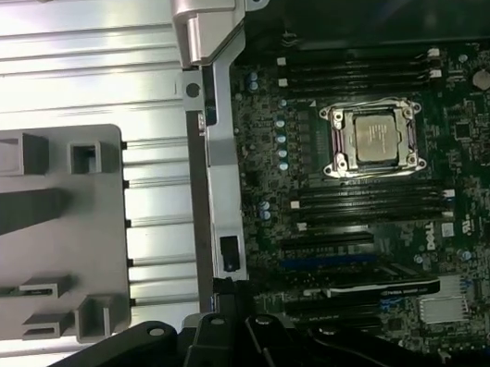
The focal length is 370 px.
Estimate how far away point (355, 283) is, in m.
0.287
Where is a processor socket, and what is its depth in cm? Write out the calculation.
Position in the image: (373, 132)
Edge pixels: (331, 141), (415, 135)
Size in the image = sqrt((415 - 331)^2 + (141 - 135)^2) = 84 px
Real size: about 8.3 cm
Distance = focal length * real size / size in the image = 370 * 8.3 / 84 = 36.6 cm
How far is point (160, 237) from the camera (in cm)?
37.0
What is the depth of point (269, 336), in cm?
10.7
